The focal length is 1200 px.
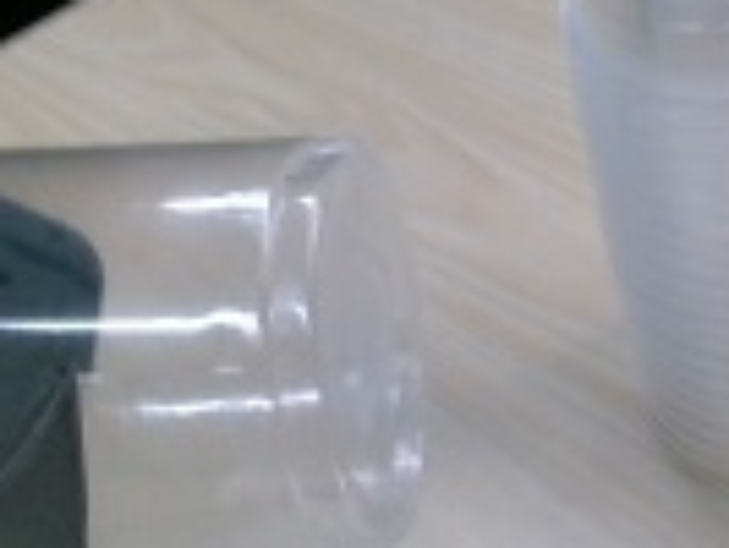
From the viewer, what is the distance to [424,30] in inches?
17.05

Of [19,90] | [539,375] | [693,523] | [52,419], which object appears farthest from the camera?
[19,90]

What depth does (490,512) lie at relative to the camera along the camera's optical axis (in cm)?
25.2

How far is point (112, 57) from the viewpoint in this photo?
49.8cm

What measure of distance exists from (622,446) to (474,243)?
0.088 meters

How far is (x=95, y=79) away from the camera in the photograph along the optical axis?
19.20 inches

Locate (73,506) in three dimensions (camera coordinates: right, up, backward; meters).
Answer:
(-0.023, -0.018, -0.092)

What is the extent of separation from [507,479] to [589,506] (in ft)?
0.068

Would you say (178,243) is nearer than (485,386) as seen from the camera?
Yes

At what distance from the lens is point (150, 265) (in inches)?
5.48

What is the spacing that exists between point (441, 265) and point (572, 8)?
0.403ft

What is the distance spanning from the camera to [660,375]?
238 millimetres

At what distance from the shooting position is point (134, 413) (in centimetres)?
13.5

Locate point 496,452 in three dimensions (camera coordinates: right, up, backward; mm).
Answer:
(30, -40, -264)

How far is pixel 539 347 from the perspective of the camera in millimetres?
286

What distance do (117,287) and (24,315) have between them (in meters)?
0.011

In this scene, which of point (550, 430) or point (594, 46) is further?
point (550, 430)

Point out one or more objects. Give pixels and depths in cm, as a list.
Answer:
- cup [172,386]: 13.5 cm
